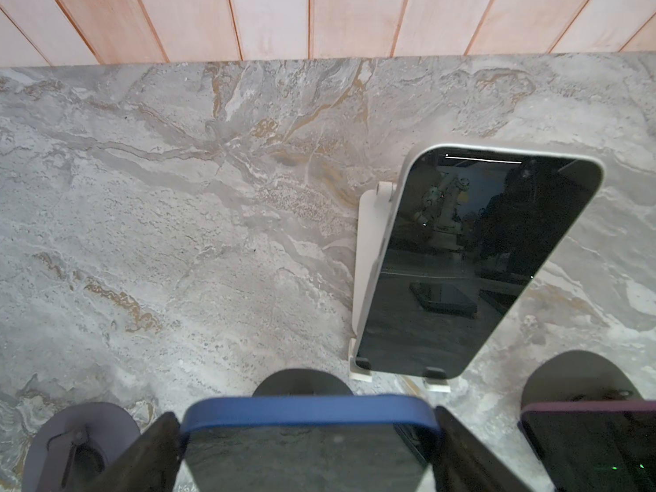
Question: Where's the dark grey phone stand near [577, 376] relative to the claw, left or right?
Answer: From what I can see, right.

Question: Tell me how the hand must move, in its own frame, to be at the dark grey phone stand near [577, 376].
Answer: It's 19.4 cm to the right, 7.4 cm down and 8.6 cm forward.

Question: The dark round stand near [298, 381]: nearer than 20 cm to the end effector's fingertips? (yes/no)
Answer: yes

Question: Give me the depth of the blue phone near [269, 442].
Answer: 8.0 cm, roughly.

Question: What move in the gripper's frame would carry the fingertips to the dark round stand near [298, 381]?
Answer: Measured from the fingertips in the tool frame, the dark round stand near [298, 381] lies 0.1 cm to the left, 8.1 cm down and 9.1 cm forward.

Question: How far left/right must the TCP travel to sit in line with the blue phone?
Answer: Maybe 0.8 cm to the left.

